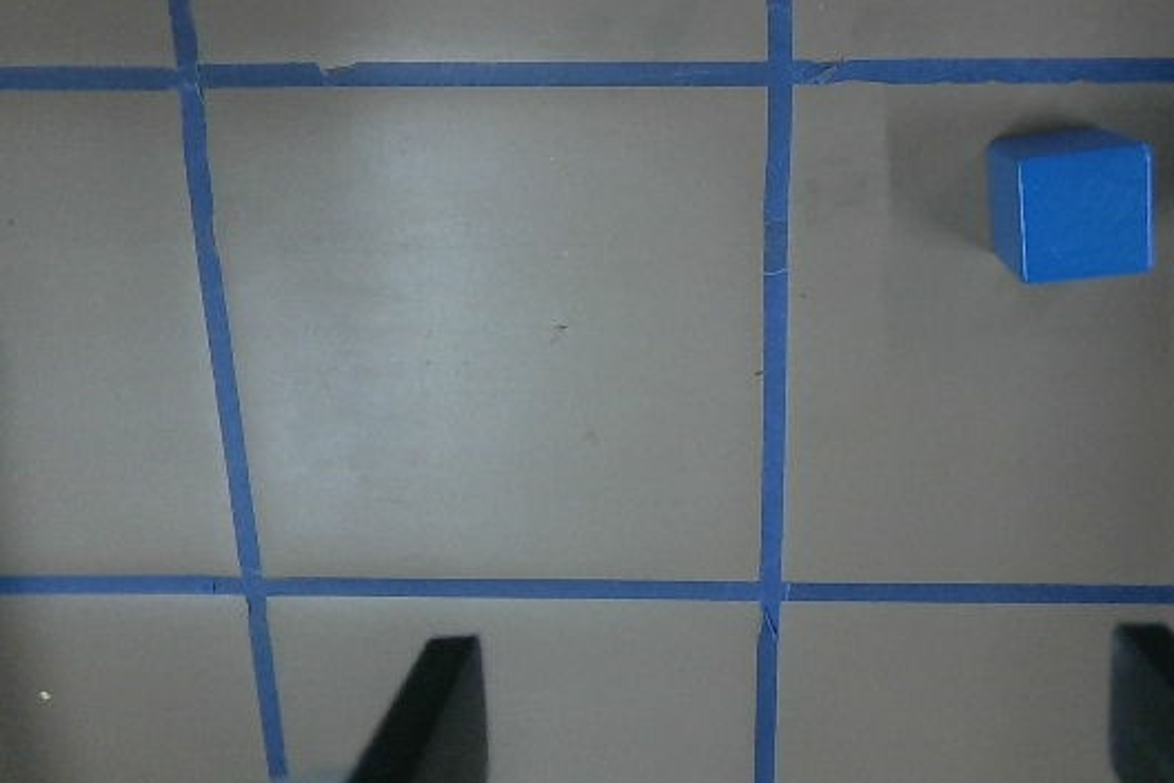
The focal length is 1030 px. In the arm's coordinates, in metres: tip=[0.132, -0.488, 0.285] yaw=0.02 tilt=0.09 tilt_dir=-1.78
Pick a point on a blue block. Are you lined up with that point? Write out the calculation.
Blue block: at (1073, 191)
Spot straight below the gripper: (760, 287)
Offset right in the image ~ 0.116 m
Offset up in the image ~ 0.045 m
Image right, in the arm's axes = (cos(yaw), sin(yaw)) = (cos(0.02), sin(0.02)) = (1.000, 0.020)
Image up, in the arm's axes = (-sin(yaw), cos(yaw)) = (-0.020, 1.000)
Move = offset right * image right + offset up * image up = 0.116 * (1.000, 0.020) + 0.045 * (-0.020, 1.000) = (0.115, 0.047) m
Goal = tip + move = (0.132, -0.488) + (0.115, 0.047) = (0.247, -0.441) m
Length of the move = sqrt(0.115**2 + 0.047**2) = 0.124 m
Lined up (within 0.02 m)? 0.124 >= 0.02, so no
